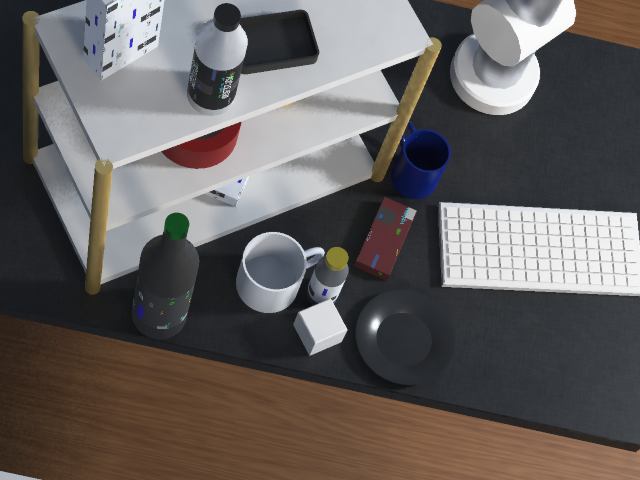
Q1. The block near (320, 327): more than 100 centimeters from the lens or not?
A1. Yes

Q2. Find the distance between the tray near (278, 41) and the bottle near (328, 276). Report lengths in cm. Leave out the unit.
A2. 36

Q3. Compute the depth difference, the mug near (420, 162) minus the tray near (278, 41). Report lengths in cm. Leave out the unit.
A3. 39

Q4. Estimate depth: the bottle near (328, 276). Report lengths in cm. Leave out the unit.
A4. 225

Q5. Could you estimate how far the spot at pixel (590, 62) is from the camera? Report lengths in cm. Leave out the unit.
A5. 258

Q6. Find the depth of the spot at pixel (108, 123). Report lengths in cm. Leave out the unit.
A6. 198

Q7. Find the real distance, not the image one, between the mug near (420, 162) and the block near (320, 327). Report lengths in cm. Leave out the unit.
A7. 33

